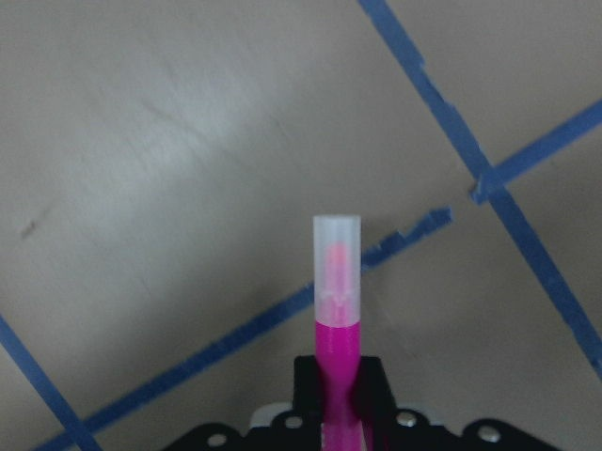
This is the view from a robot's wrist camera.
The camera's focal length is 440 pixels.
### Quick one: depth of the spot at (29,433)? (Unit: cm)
~22.0 cm.

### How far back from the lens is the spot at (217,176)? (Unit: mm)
~199 mm.

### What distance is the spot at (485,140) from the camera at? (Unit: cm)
~19.3 cm.

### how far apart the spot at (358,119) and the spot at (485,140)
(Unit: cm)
~5.7 cm.

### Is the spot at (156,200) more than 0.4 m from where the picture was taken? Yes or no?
No.

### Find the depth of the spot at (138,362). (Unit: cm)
~21.3 cm.

